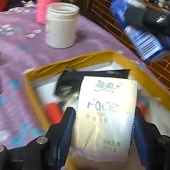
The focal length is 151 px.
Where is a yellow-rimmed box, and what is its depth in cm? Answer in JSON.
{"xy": [165, 92], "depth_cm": 30.1}
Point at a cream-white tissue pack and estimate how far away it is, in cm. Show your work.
Location: (106, 115)
Opposite edges: (76, 113), (133, 121)
Size in the image = sqrt((133 - 76)^2 + (121 - 113)^2) = 58 px
Physical size: about 4.3 cm
Depth = focal length * physical size / size in the image = 151 * 4.3 / 58 = 11.2 cm
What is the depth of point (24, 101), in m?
0.238
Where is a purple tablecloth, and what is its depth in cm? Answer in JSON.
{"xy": [10, 59], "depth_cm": 31.0}
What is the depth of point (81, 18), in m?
0.519
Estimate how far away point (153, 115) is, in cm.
24.7
